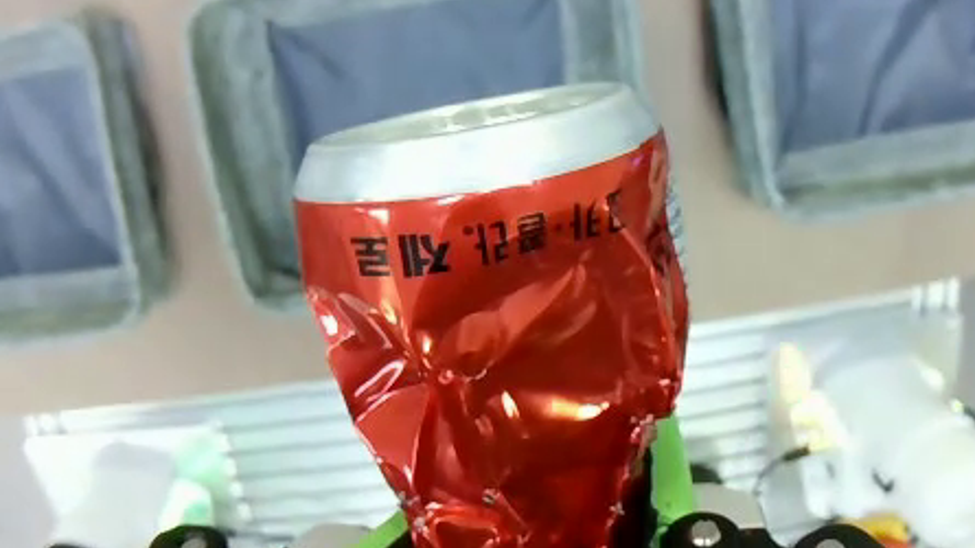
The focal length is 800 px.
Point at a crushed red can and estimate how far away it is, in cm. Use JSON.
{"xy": [491, 259], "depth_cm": 9.1}
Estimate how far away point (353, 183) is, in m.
0.09
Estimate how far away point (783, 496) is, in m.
0.85
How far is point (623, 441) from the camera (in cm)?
10.2
